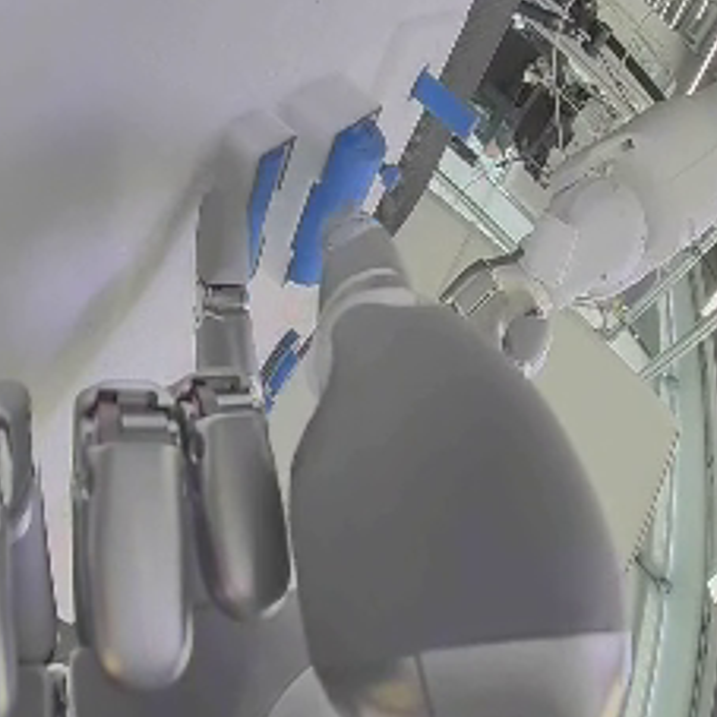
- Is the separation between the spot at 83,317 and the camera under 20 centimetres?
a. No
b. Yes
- b
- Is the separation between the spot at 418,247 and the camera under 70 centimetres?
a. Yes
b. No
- b
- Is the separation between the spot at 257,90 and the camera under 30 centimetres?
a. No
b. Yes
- b
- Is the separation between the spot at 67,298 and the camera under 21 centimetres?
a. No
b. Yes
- b
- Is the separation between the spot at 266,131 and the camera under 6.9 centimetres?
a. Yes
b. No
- b
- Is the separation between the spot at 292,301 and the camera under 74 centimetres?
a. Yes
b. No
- a
